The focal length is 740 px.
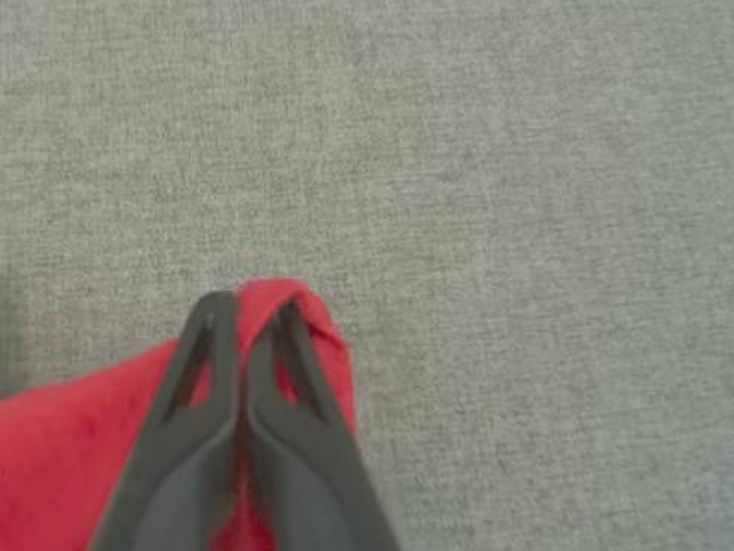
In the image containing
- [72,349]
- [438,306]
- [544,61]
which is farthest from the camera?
[544,61]

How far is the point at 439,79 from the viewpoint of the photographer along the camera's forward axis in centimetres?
17.7

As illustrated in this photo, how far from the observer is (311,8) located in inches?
6.98

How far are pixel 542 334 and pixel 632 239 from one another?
0.106ft

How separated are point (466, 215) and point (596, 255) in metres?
0.03

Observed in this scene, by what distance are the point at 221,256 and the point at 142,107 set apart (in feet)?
0.13

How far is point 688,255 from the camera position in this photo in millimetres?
175

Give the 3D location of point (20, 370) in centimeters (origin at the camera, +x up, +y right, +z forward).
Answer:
(-1.8, -6.5, 13.0)

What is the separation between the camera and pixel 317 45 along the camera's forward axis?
0.17 meters

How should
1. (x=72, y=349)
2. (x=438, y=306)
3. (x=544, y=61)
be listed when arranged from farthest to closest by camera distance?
(x=544, y=61)
(x=438, y=306)
(x=72, y=349)

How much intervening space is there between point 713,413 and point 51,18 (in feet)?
0.54

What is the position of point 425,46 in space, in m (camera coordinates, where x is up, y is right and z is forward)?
(0.054, 0.014, 0.179)

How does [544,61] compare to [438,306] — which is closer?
[438,306]

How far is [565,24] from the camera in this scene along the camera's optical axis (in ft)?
0.63

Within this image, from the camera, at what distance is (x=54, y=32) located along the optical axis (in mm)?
159

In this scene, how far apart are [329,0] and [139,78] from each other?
0.05 m

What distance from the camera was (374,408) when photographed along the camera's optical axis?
14.5 centimetres

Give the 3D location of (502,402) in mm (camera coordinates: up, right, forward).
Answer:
(-25, 26, 152)

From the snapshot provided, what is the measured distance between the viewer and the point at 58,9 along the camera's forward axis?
0.531 feet

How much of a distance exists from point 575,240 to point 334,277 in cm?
5.4

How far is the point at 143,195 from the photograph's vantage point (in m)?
0.15

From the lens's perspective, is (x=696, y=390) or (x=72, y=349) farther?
(x=696, y=390)

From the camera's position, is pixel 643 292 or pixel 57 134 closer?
pixel 57 134
